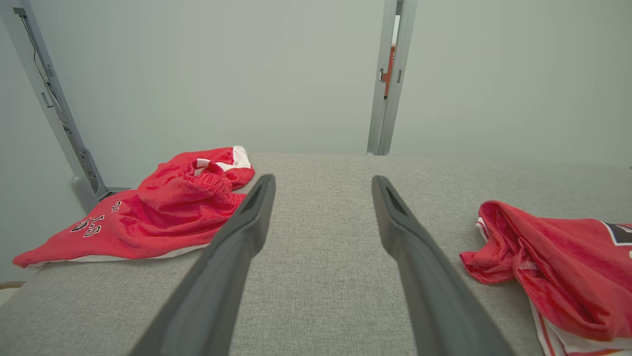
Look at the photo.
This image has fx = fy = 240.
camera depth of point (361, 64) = 683 mm
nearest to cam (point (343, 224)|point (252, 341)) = Point (252, 341)
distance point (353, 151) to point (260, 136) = 310 mm
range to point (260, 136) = 787 mm
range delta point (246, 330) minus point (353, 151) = -616 mm
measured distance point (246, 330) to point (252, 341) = 10 mm
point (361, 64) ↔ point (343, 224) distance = 543 mm
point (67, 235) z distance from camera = 277 mm
